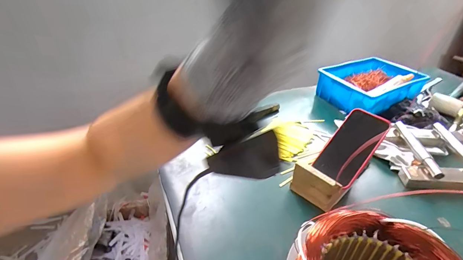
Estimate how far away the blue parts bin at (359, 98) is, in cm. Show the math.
Endpoints: (318, 75), (430, 78)
Real size ≈ 35.8 cm
Apparent size = √((430 - 318)² + (78 - 75)²) = 112 px
Focal length ≈ 270 px
Distance = focal length × real size / apparent size = 270 × 35.8 / 112 = 86.3 cm
